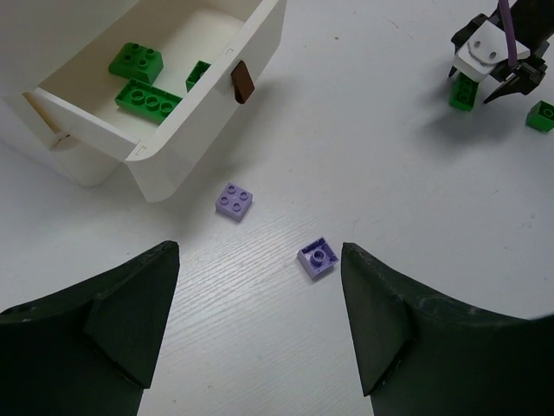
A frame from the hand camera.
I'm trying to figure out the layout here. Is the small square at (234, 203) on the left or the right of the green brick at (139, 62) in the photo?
right
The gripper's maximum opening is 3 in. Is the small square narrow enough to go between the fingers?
yes
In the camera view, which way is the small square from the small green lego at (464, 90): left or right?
left
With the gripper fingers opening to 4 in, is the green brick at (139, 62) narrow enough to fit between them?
yes
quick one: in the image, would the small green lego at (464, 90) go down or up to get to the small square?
down
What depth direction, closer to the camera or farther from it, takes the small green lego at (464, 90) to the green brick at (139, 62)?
closer
